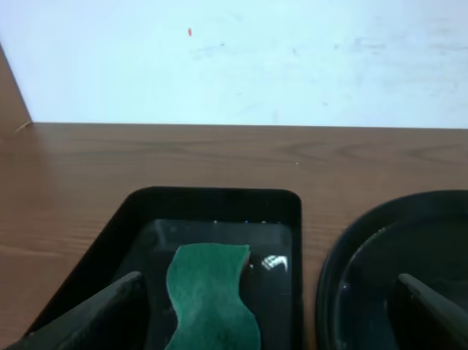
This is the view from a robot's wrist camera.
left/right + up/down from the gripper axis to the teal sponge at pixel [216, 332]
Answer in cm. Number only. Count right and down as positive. -3.7, 12.6
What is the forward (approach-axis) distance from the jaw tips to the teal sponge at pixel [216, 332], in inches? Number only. 3.4
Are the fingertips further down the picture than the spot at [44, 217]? yes
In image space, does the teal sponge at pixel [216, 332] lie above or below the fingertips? below
